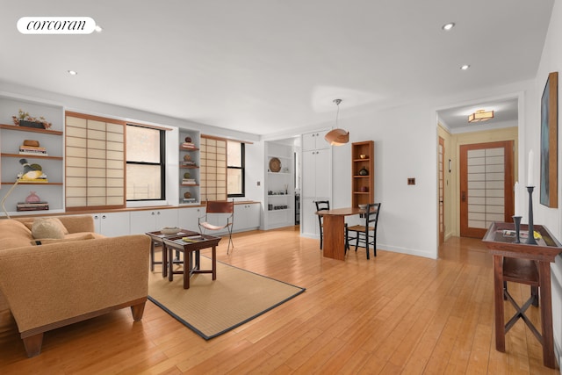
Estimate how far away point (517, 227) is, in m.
1.868
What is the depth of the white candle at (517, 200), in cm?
196.8
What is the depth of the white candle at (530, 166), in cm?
177.4
